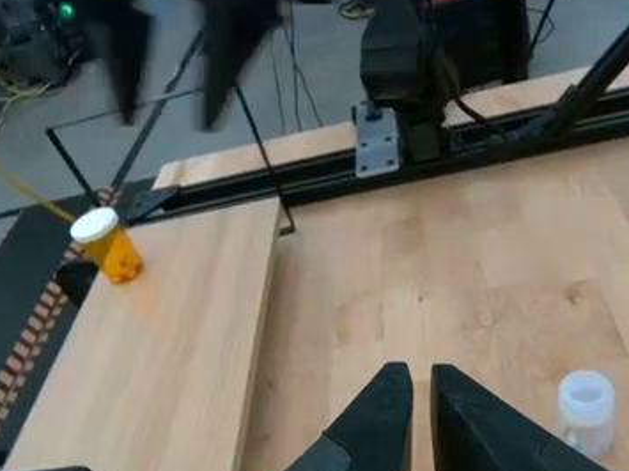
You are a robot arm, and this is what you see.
Operator: what sideways direction should the orange cylindrical medicine bottle at [98, 231] move in to be centred in the image horizontally? Return JSON.
Robot: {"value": "right"}
Operator: Is the orange cylindrical medicine bottle at [98, 231] too broad to fit between fingers with a 2 centimetres opening? Return JSON.
Robot: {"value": true}
